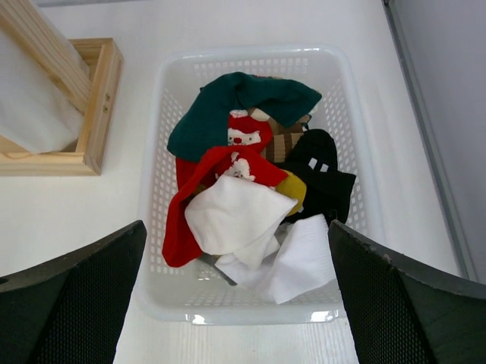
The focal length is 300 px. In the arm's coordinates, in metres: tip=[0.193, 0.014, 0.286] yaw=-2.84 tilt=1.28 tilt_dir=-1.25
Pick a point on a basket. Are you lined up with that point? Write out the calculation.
Basket: pixel (191, 293)
Where the gripper would land if lowered straight down: (249, 276)
Gap right in the picture ≈ -0.069 m
Gap up in the picture ≈ -0.022 m
Picture right, in the arm's axes = (cos(yaw), sin(yaw)) = (cos(-2.84), sin(-2.84)) = (-0.955, -0.297)
Picture up, in the arm's axes = (-sin(yaw), cos(yaw)) = (0.297, -0.955)
Move = gap right × picture right + gap up × picture up = -0.069 × (-0.955, -0.297) + (-0.022) × (0.297, -0.955) = (0.059, 0.042) m
New position = tip + move = (0.193, 0.014) + (0.059, 0.042) = (0.252, 0.056) m
Length of the move = √(0.059² + 0.042²) = 0.072 m
Lined up (within 0.02 m)? 0.072 ≥ 0.02, so no
